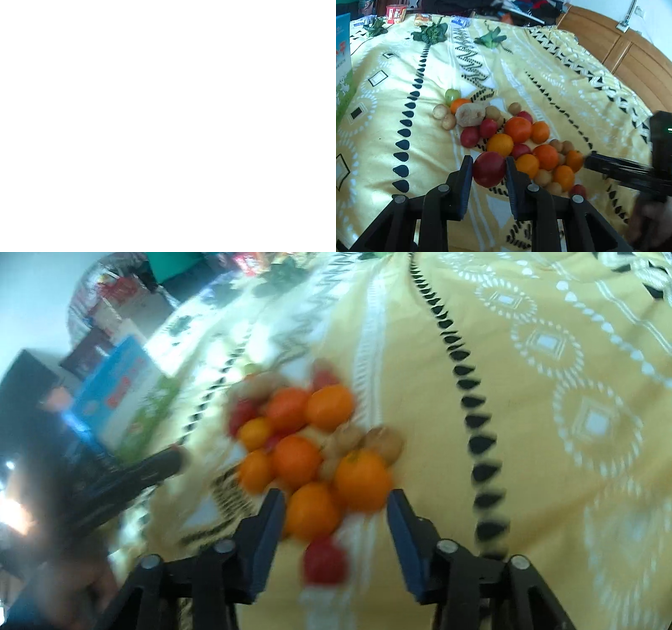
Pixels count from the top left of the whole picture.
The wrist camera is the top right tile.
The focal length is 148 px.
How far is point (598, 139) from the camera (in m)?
0.279
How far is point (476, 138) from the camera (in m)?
0.200
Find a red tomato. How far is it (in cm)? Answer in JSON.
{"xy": [489, 169], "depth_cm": 10.6}
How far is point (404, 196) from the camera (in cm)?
6.5
